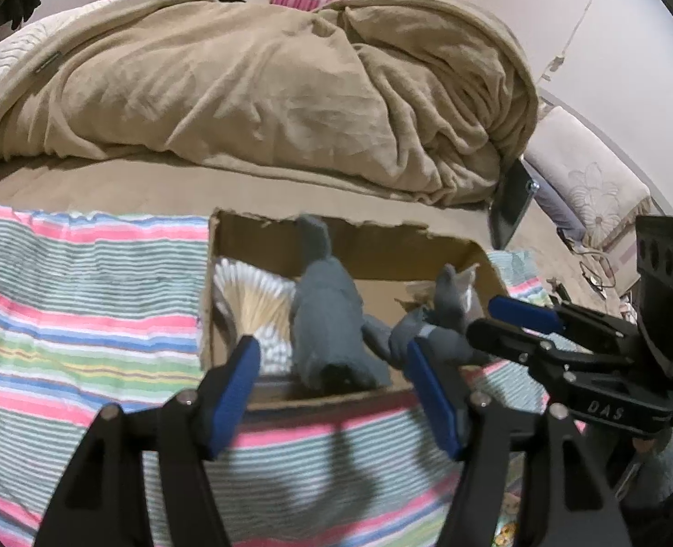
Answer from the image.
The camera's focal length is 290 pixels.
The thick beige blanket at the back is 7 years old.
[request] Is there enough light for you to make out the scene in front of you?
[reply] Yes, the scene is lit well enough to make out clearly.
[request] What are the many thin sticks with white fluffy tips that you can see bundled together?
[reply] Swabs
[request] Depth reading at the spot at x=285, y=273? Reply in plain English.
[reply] The spot at x=285, y=273 appears at a camera distance of 23.5 cm.
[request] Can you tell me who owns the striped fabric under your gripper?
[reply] No, I can't tell who owns it from the photo.
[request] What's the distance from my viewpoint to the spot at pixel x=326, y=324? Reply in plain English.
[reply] The picture puts the spot at pixel x=326, y=324 at a depth of 14.7 cm.
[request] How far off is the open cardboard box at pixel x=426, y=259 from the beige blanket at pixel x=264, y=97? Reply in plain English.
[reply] The distance from the beige blanket at pixel x=264, y=97 to the open cardboard box at pixel x=426, y=259 is 27.8 cm.
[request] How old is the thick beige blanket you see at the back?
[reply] The thick beige blanket is 7 years old.
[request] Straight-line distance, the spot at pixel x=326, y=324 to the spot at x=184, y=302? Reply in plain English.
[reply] The spot at pixel x=326, y=324 and the spot at x=184, y=302 are 12.1 cm apart.
